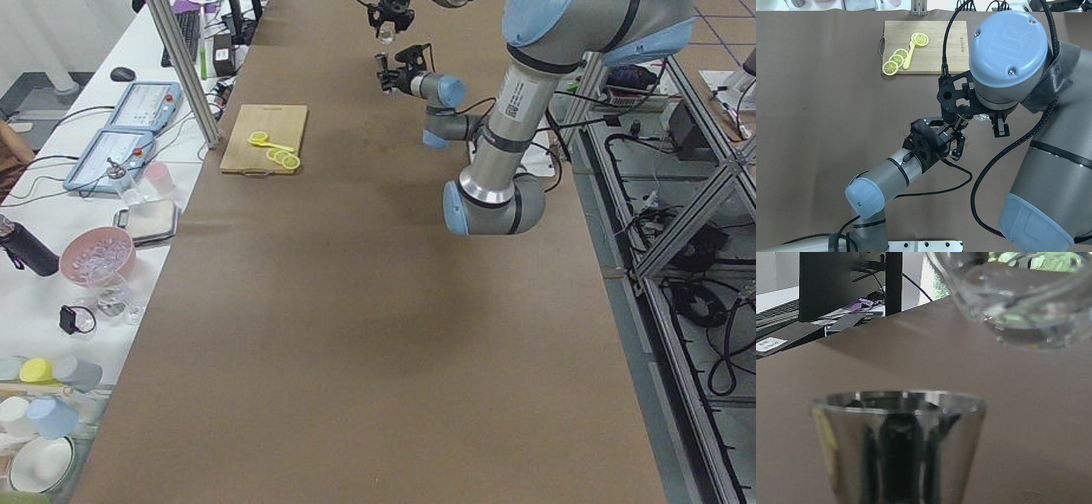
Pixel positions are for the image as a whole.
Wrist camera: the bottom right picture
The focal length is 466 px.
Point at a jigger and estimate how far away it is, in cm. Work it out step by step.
Location: (898, 472)
Edges: (828, 476), (969, 476)
Size in pixels = 969 − 828 = 141 px
Actual size ≈ 4.3 cm
Depth = focal length × actual size ÷ size in pixels = 466 × 4.3 ÷ 141 = 14.2 cm
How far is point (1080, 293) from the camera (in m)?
0.115
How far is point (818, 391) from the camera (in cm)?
71.8
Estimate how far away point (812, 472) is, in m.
0.525
